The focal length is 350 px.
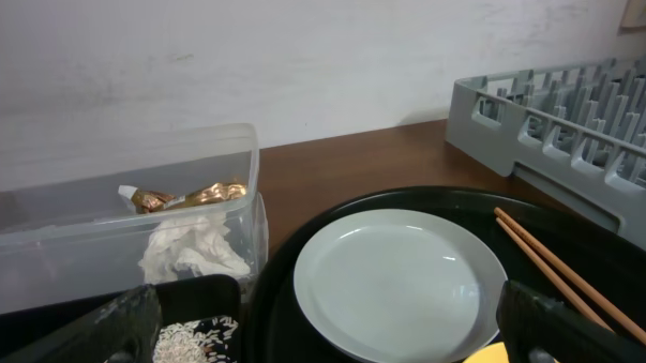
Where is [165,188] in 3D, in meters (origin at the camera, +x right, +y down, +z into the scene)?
(-0.208, 0.010, 0.465)

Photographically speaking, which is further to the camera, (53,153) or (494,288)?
(53,153)

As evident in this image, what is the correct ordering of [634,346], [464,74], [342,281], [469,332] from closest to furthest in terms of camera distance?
[634,346] → [469,332] → [342,281] → [464,74]

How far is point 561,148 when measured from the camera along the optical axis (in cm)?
41.8

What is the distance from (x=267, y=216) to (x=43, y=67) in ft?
1.274

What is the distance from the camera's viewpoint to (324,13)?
55.7cm

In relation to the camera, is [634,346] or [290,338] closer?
[634,346]

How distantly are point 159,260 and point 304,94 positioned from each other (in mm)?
405

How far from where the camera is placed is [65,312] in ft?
0.902

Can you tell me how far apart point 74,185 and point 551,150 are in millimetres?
594

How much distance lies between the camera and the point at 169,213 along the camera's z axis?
26.3 cm

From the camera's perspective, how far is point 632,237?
0.332 metres

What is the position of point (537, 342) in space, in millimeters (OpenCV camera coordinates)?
(49, 37, 78)

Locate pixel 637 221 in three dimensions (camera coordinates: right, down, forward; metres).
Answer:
(0.306, 0.038, 0.326)

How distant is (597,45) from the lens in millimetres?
719

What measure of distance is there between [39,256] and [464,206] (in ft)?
1.364

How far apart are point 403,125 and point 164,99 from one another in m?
0.433

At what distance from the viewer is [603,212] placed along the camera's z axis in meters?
0.363

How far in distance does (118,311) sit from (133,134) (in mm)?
567

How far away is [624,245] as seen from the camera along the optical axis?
32.8 cm

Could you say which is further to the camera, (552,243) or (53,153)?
(53,153)

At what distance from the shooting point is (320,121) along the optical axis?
0.642 m

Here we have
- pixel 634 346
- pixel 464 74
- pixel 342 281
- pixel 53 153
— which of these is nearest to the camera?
pixel 634 346
